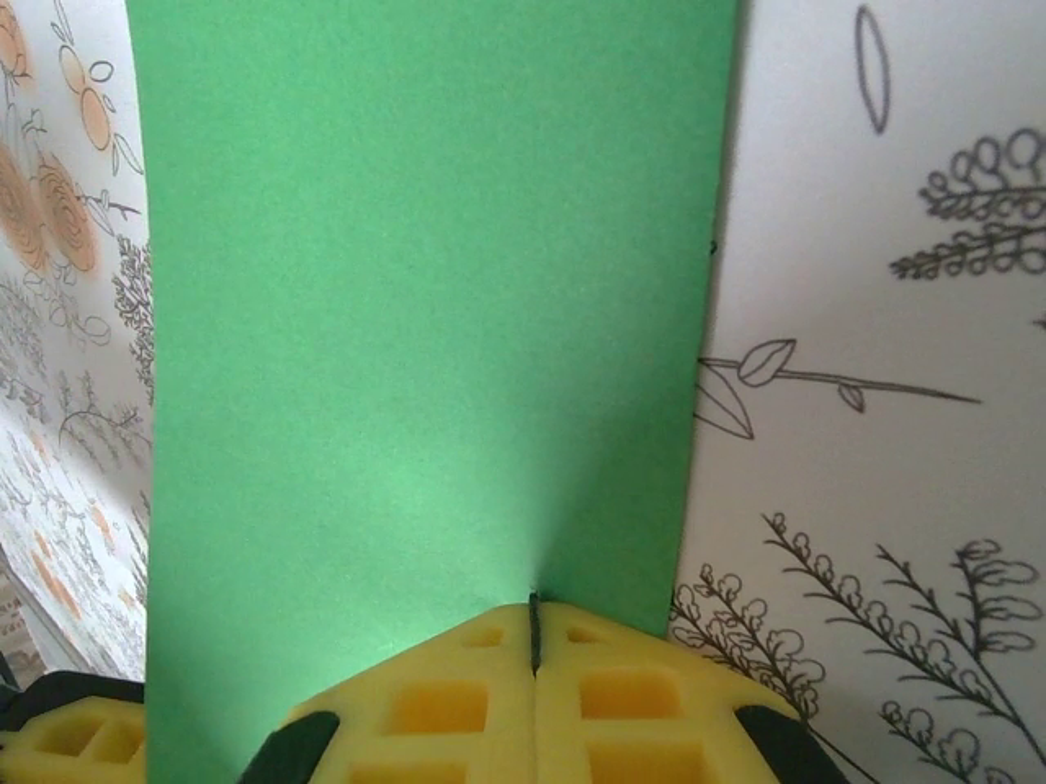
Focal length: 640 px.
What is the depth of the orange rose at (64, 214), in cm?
14.9
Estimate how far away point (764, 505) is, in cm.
6.4
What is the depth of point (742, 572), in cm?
6.9
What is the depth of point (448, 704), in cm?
7.2
